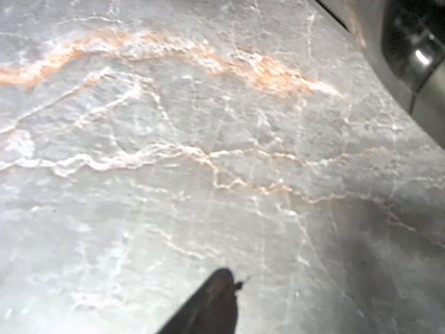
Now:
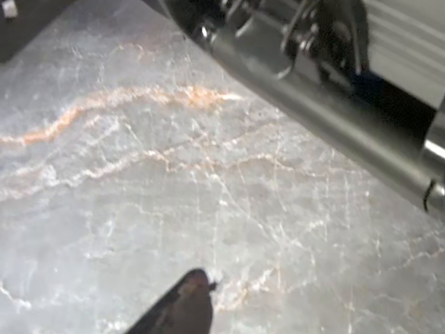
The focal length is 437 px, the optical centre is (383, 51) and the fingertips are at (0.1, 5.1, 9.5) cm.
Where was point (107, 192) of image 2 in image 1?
[116, 198]
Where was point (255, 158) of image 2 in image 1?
[357, 199]
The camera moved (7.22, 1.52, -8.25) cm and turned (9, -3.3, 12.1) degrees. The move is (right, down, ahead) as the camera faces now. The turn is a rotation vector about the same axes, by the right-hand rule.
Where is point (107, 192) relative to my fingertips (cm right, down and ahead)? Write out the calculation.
Match in image 1: (116, 198)
Lens distortion: small
Without the rotation = (116, 198) rotated by (-9, 3.3, -12.1) degrees = (175, 327)
Disparity in y = 327 - 192 = 135 px
Pixels from centre = 327 - 51 = 276 px
Depth = (focal length · move down - pixels from centre · move ahead) / disparity = (437 · 1.52 - 276 · (-8.25)) / 135 = (664.24 - (-2277)) / 135 = 2941.24 / 135 = 21.8 cm
Right of the camera ≈ -13.8 cm
Down from the camera ≈ 6.6 cm
Offset = (right, down, depth) - fingertips = (-13.8, 6.6, 21.8) - (0.1, 5.1, 9.5) = (-13.9, 1.5, 12.3) cm
Between the fingers? no
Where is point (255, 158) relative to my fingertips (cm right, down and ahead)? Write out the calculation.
Match in image 1: (357, 199)
Lens distortion: small
Without the rotation = (357, 199) rotated by (-9, 3.3, -12.1) degrees = (423, 280)
Disparity in x = 423 - 255 = 168 px
Pixels from centre = 423 - 383 = 40 px
Depth = (focal length · move right - pixels from centre · move ahead) / disparity = (437 · 7.22 - 40 · (-8.25)) / 168 = (3155.14 - (-330)) / 168 = 3485.14 / 168 = 20.7 cm
Right of the camera ≈ -6.1 cm
Down from the camera ≈ 4.8 cm
Offset = (right, down, depth) - fingertips = (-6.1, 4.8, 20.7) - (0.1, 5.1, 9.5) = (-6.2, -0.3, 11.2) cm
Between the fingers? no
